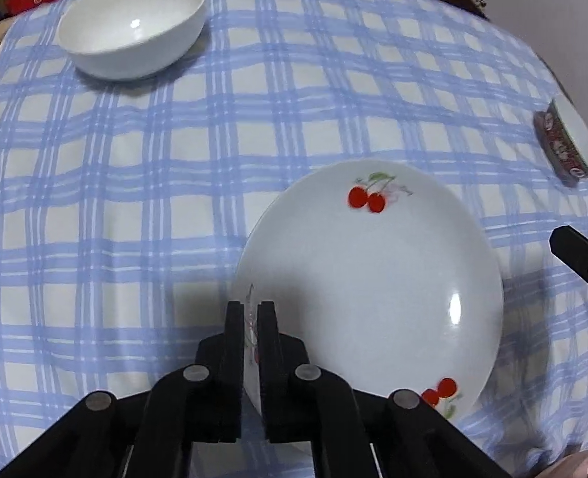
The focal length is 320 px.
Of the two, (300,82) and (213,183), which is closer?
(213,183)

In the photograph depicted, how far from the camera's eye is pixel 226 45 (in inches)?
9.40

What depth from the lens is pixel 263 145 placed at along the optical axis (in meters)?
0.222

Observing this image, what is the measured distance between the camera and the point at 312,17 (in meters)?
0.266

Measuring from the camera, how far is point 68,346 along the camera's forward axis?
0.156 m

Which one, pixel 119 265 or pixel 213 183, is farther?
pixel 213 183

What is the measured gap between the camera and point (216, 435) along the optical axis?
0.062 m

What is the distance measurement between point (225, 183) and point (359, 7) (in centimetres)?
27.5

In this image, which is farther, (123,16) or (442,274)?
(123,16)

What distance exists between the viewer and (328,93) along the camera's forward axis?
23.6 cm

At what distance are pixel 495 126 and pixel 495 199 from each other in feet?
0.338

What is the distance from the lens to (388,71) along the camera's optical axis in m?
0.265

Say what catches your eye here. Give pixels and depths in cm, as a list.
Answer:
- glossy round cherry plate (373,276): 19.6 cm

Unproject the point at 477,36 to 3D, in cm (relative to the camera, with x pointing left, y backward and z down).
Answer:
(-27.4, -32.4, -28.0)

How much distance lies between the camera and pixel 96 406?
0.183 ft

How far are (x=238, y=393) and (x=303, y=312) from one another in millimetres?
114

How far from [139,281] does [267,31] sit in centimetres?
24.2

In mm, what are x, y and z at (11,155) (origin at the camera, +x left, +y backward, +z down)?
(228, -174, -68)
